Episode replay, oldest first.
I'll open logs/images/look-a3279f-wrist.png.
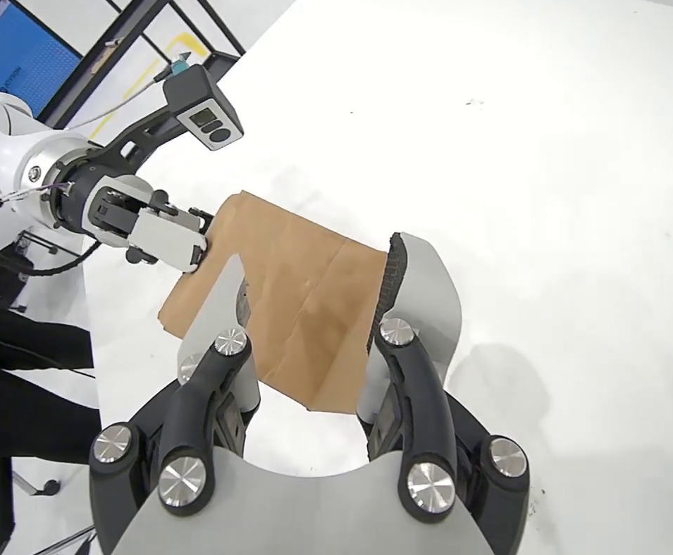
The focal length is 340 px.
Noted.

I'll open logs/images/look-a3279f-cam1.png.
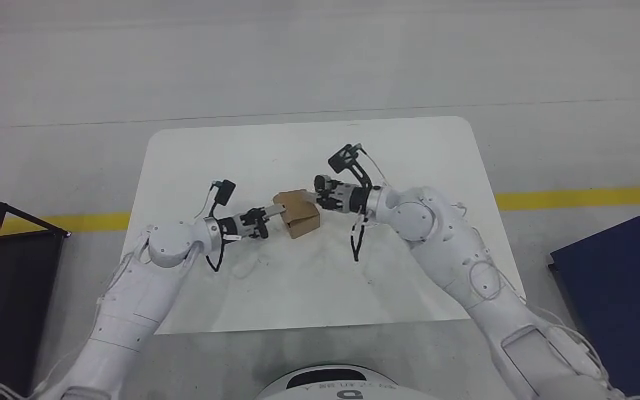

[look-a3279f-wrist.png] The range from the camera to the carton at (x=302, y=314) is 14.6cm.
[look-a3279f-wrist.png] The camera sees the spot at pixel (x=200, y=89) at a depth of 22.1cm.
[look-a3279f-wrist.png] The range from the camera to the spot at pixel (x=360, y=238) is 27.0cm.
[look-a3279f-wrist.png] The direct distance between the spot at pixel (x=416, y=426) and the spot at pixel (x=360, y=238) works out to 21.1cm.
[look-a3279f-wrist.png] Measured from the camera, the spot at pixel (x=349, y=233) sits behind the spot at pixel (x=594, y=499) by 12.0cm.
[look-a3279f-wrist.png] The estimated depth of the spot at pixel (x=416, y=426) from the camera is 6.7cm.
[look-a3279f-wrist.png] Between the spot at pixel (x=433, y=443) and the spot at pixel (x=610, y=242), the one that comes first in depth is the spot at pixel (x=433, y=443).
